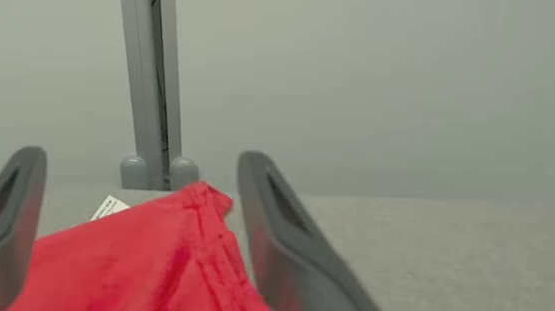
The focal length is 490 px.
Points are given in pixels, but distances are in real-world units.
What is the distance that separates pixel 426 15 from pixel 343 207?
0.300 m

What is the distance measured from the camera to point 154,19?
589 mm

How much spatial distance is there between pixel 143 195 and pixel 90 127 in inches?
11.52

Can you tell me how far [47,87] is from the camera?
604 millimetres

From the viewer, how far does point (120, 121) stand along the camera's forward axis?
2.078 ft

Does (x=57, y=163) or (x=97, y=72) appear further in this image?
(x=57, y=163)

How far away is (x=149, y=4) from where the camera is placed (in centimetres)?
57.4

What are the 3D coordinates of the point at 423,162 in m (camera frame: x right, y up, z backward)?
(0.175, -0.008, -0.678)

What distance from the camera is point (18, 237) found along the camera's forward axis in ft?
0.251

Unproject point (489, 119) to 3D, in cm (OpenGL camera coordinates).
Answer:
(24.1, 4.4, -65.2)

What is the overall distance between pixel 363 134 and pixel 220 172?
0.187m

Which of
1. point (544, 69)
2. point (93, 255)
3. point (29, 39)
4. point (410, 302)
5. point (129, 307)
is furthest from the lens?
point (544, 69)

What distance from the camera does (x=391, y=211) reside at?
384 millimetres

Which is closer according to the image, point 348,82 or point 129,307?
point 129,307

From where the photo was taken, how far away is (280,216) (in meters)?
0.092

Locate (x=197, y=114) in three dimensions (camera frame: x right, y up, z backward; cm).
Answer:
(-10.3, 5.4, -63.6)

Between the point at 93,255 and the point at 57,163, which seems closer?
the point at 93,255

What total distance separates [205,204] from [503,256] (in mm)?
183

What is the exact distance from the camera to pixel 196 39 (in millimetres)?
588

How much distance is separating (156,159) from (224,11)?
8.93 inches

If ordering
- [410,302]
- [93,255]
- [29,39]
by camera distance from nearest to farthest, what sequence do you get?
[93,255] → [410,302] → [29,39]

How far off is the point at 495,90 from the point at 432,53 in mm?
86

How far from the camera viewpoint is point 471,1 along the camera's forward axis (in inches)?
22.97
